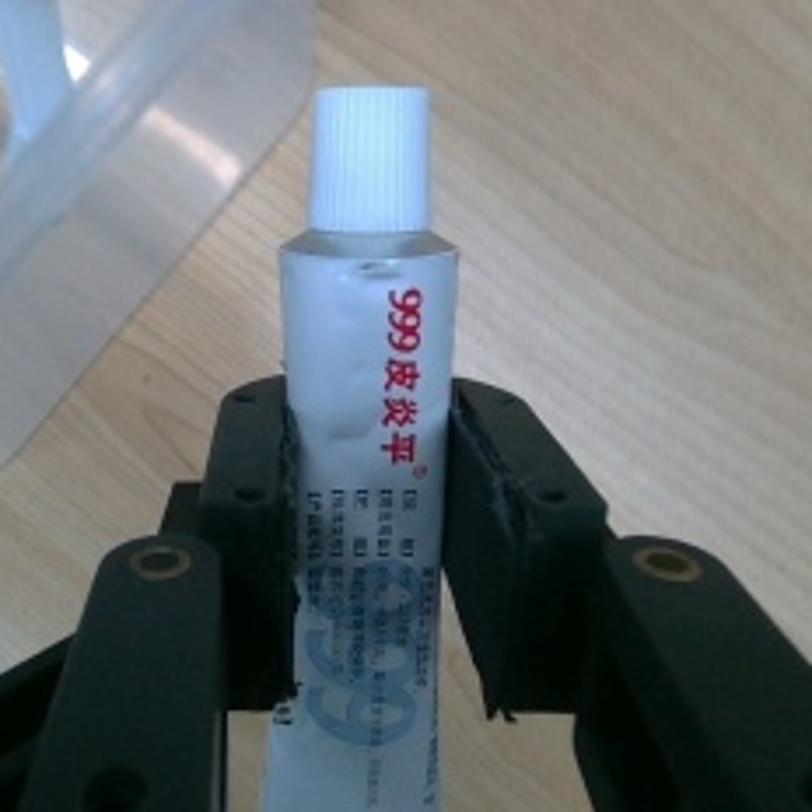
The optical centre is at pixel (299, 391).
**Question:** quick one: x, y, z of the white squeeze tube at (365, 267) from the camera in meters? axes x right, y down, z forward.
**Answer:** (0.008, -0.014, 0.089)

